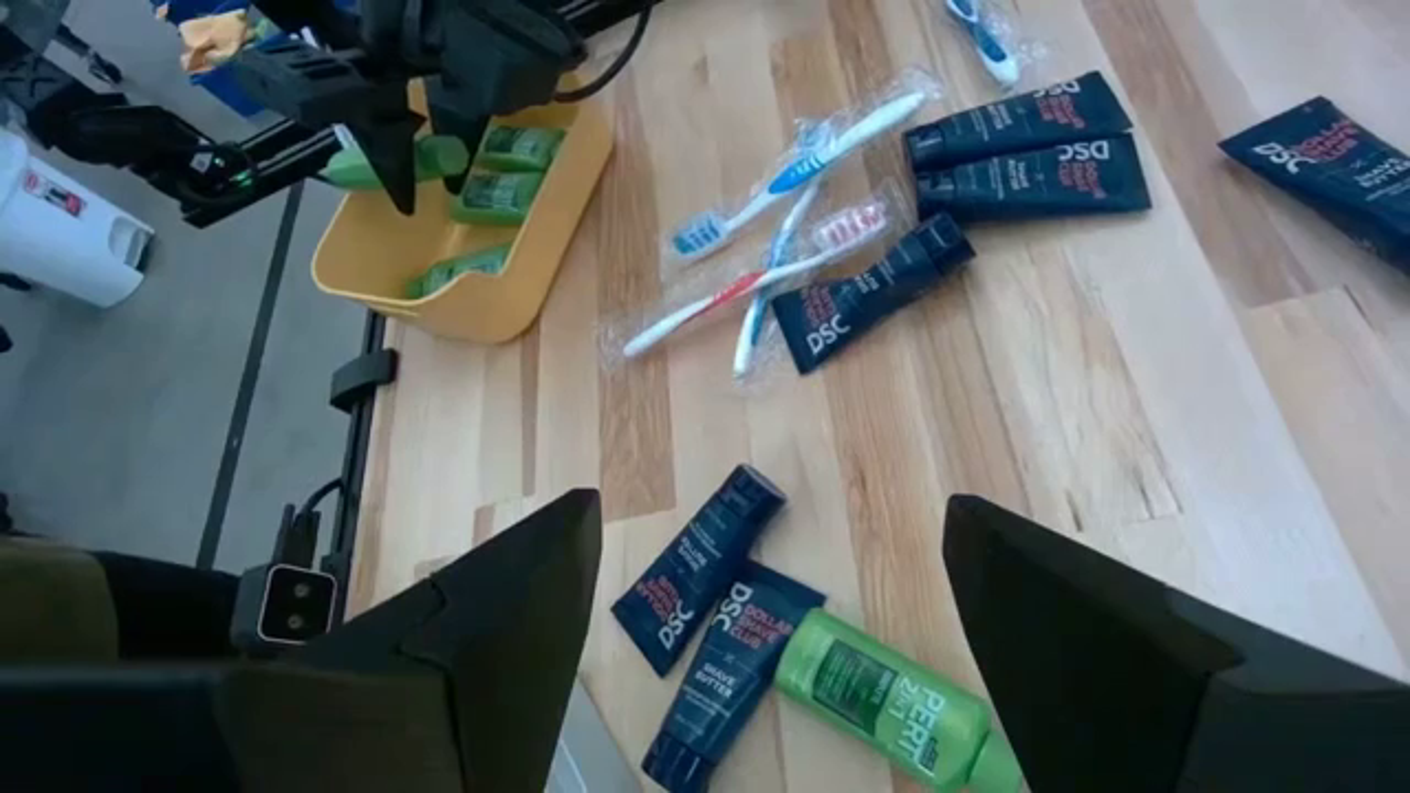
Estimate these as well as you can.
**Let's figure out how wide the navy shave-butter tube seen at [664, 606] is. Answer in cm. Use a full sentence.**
The real width of the navy shave-butter tube seen at [664, 606] is roughly 3.3 cm.

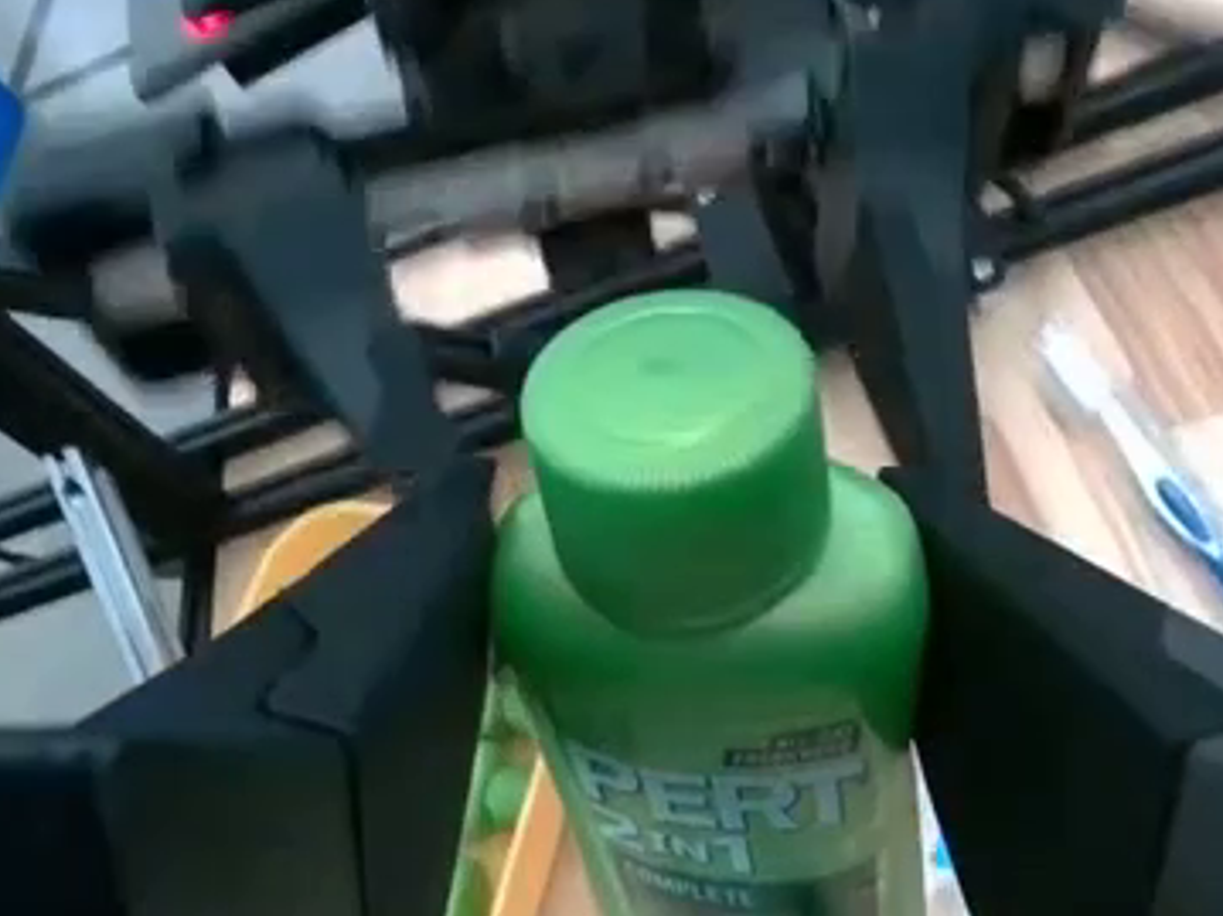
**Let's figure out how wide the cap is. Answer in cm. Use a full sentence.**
The real width of the cap is roughly 2.0 cm.

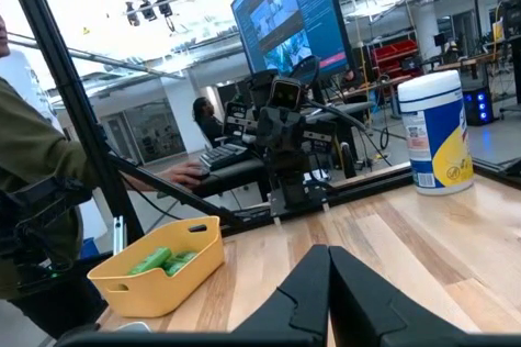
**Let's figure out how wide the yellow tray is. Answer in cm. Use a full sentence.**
The real width of the yellow tray is roughly 20.6 cm.

